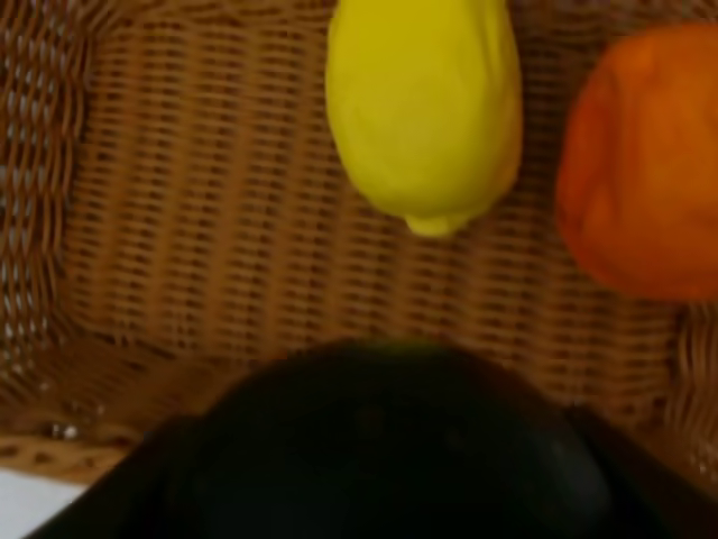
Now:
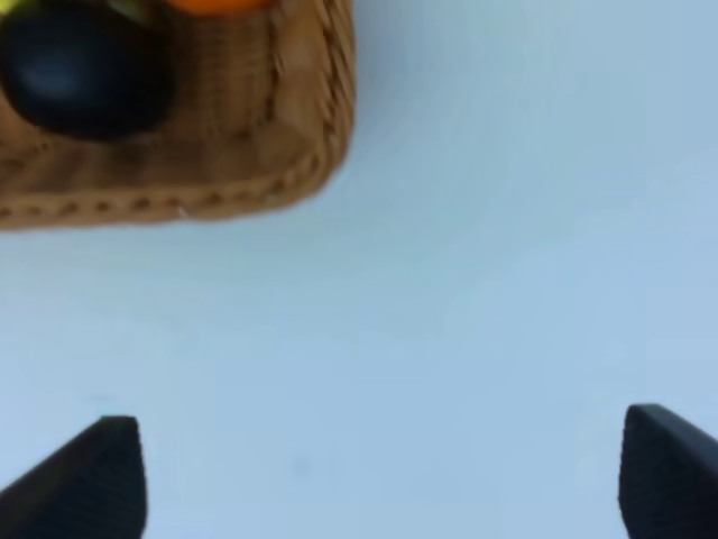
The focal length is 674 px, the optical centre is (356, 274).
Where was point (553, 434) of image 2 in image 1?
out of view
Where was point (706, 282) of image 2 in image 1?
out of view
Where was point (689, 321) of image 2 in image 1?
out of view
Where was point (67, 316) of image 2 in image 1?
out of view
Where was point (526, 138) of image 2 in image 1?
out of view
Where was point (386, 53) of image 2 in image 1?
out of view
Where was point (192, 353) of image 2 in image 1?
out of view
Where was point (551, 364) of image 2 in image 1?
out of view
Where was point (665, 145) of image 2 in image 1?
out of view
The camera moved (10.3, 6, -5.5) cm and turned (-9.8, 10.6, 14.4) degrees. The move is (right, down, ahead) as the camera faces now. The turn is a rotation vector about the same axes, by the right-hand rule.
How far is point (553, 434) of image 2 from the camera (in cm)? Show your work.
In image 1: out of view, so can't triangulate
Estimated depth ≈ 34.5 cm
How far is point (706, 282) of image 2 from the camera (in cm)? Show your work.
In image 1: out of view, so can't triangulate
Estimated depth ≈ 33.6 cm
